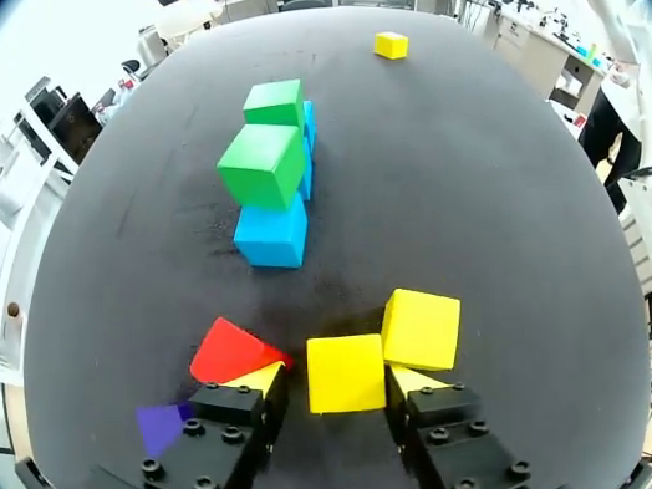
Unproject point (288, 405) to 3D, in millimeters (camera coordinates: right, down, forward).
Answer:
(-19, 78, 110)

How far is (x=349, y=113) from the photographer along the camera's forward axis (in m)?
0.209

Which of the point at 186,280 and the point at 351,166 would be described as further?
the point at 351,166

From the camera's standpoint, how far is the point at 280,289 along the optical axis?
0.141 meters

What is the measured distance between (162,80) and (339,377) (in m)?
0.507

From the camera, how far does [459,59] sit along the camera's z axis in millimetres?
281

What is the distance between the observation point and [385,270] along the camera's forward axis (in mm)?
141

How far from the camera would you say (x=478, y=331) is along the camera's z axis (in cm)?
12.1

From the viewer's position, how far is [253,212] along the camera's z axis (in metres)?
0.127

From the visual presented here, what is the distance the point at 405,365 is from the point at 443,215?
0.100 metres

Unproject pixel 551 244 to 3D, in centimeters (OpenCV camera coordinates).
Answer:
(16.6, -0.5, 14.1)

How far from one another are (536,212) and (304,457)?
0.227m

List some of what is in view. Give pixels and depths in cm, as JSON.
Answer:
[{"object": "red cube", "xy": [228, 352], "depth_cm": 9.1}, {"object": "purple cube", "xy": [162, 428], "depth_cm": 8.1}, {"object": "yellow cube", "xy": [345, 373], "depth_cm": 9.2}]

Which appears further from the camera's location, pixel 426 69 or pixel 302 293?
pixel 426 69

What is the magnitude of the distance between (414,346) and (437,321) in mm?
15

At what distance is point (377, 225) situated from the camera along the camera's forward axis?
155 millimetres

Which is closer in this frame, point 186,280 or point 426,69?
point 186,280

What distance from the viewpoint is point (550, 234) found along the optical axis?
5.69 inches
